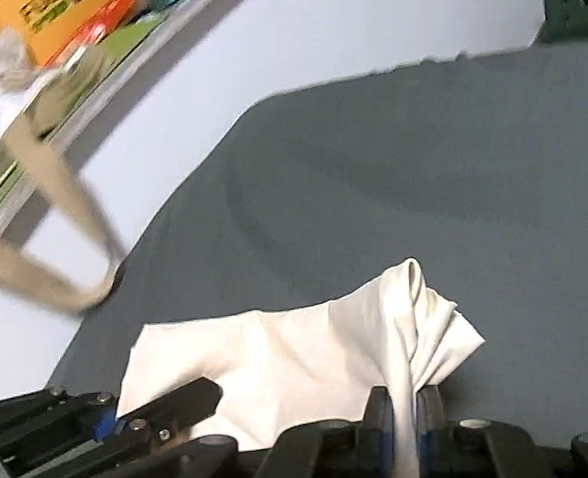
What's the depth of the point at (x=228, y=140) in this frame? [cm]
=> The depth is 63.5cm.
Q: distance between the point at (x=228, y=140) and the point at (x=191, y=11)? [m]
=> Around 0.164m.
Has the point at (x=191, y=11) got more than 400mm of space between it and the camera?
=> yes
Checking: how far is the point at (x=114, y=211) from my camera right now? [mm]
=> About 591mm.
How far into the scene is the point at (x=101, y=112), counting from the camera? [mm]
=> About 572mm.
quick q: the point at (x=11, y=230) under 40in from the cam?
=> yes
